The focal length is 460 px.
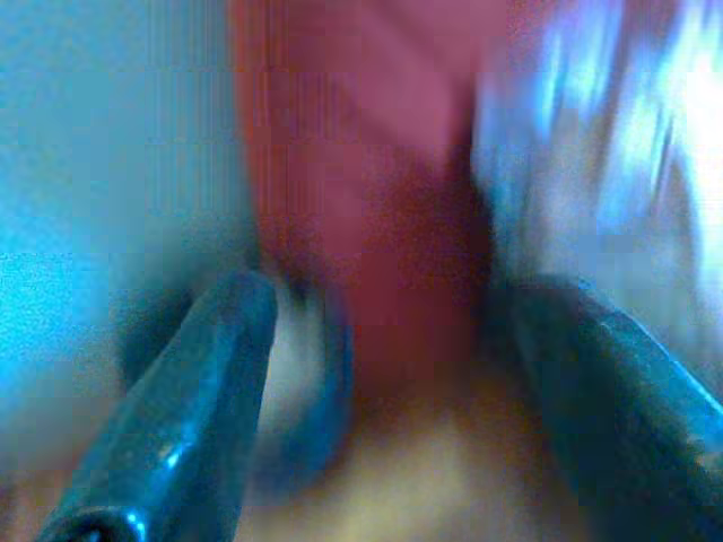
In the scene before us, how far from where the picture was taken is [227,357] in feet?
0.225

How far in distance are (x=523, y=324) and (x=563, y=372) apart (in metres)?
0.017

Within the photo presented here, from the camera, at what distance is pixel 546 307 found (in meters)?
0.088

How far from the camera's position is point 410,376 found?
85.7cm

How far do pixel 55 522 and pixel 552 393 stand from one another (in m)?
0.077

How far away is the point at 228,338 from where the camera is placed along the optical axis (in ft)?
0.234

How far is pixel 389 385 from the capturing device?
0.852 m

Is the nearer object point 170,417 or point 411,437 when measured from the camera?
point 170,417

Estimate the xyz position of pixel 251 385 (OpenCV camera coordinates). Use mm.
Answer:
(-19, 19, 76)

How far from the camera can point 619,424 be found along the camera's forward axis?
0.064m

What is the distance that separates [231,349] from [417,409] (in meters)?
0.817

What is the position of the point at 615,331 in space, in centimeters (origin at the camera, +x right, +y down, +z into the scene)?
(3.8, 0.9, 6.9)

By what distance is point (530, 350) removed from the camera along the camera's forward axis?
93mm

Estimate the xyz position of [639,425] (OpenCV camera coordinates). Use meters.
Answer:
(0.037, 0.020, 0.060)

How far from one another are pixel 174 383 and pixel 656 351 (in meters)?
0.068

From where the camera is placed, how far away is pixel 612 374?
0.066m

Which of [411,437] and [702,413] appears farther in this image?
[411,437]

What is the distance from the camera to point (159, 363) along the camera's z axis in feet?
0.219

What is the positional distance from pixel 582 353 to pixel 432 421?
0.805 metres

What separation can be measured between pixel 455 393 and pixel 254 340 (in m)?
0.819
